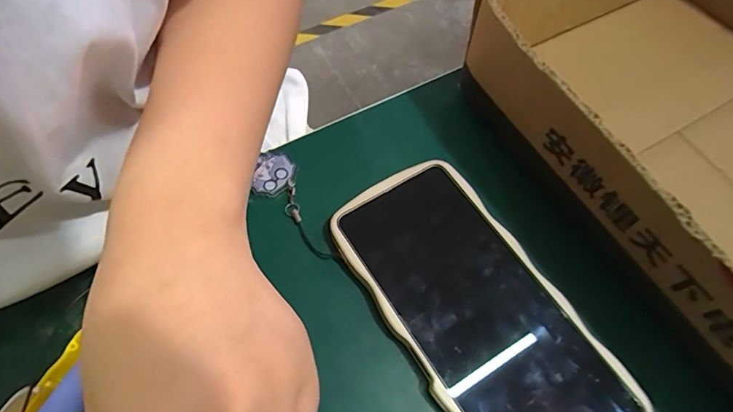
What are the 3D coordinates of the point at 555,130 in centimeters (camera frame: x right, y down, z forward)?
(9.5, -3.8, 22.6)

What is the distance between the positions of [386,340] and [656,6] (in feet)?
1.008

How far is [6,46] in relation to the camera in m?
0.125

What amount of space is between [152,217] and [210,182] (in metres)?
0.025

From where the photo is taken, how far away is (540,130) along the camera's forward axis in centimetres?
23.9

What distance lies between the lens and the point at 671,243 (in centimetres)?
19.4

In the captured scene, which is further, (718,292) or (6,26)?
(718,292)

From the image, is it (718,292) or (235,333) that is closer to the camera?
(235,333)

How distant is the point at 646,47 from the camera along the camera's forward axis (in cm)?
30.2

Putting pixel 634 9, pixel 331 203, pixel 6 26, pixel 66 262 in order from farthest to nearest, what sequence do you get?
pixel 634 9 → pixel 331 203 → pixel 66 262 → pixel 6 26

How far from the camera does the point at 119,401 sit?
13.5 cm

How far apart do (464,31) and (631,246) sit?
1233 millimetres

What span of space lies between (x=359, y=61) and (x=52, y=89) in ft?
3.995

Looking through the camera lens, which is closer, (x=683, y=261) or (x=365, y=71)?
(x=683, y=261)

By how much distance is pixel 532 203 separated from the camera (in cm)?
26.9

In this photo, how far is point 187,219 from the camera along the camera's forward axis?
16.9cm

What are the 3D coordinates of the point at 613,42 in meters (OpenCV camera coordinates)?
(0.172, -0.114, 0.313)

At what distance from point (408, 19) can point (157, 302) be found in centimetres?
140.1

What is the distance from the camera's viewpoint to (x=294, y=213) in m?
0.255

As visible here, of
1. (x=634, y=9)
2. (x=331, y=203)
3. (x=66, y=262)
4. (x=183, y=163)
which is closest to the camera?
(x=183, y=163)

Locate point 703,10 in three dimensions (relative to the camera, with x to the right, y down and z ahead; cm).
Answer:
(24.6, -14.3, 33.0)

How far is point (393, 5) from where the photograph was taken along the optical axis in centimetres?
140.0

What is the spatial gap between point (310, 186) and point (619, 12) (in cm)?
25.4
